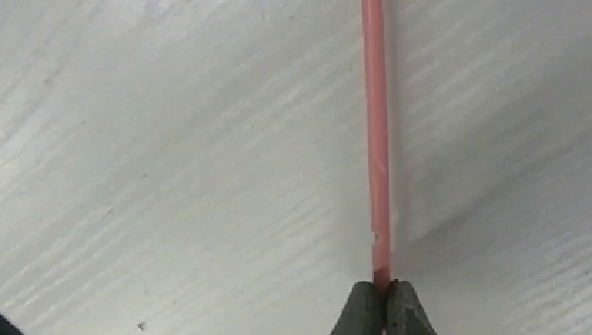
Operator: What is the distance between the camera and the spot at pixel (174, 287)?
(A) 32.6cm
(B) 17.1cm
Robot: (B)
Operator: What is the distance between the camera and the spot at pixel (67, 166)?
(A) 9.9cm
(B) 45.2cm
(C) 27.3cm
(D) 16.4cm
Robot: (D)
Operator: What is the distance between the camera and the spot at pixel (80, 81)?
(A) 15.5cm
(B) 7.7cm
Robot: (A)
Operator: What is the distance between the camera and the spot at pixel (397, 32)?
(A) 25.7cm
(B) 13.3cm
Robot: (B)
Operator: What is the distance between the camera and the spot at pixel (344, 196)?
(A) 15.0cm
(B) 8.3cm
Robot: (A)
